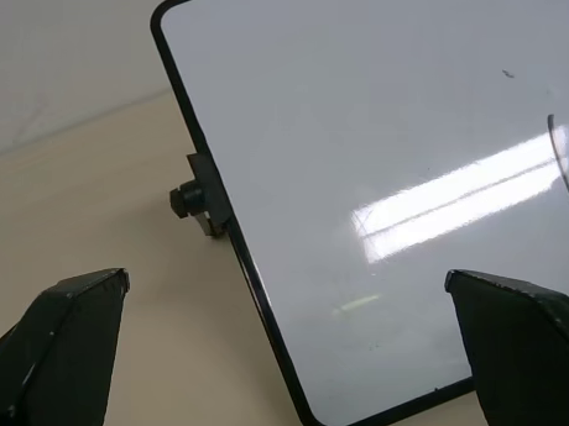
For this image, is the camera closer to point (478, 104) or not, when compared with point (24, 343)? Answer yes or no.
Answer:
No
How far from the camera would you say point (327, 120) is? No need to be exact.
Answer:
Approximately 23 centimetres
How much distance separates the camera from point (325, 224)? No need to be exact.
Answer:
Approximately 22 centimetres
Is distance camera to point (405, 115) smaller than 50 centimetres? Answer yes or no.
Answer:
Yes
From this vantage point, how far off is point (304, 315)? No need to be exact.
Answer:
Approximately 20 centimetres
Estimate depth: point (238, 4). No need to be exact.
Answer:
Approximately 23 centimetres
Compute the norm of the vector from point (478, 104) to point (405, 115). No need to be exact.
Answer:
Approximately 3 centimetres
